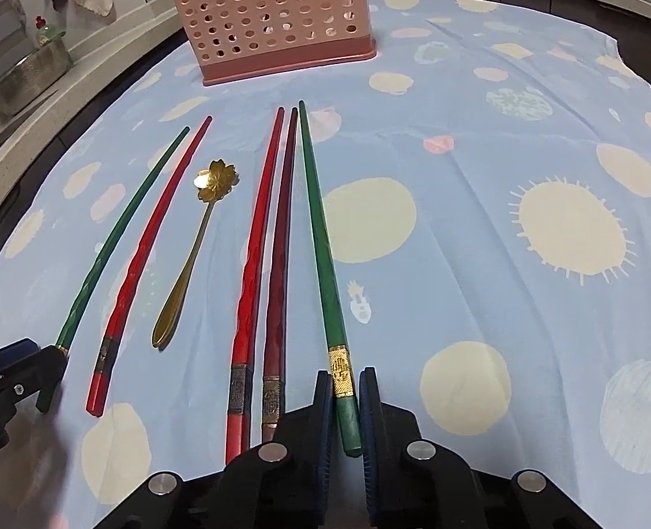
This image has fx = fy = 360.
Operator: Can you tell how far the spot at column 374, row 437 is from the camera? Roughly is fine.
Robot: 77mm
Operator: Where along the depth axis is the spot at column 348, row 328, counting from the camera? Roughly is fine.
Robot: 137mm
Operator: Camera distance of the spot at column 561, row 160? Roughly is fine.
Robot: 172mm
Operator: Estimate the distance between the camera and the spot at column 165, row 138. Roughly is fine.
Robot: 277mm
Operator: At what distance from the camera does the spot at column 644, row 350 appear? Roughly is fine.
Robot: 100mm
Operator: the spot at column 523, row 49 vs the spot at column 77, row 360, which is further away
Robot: the spot at column 523, row 49
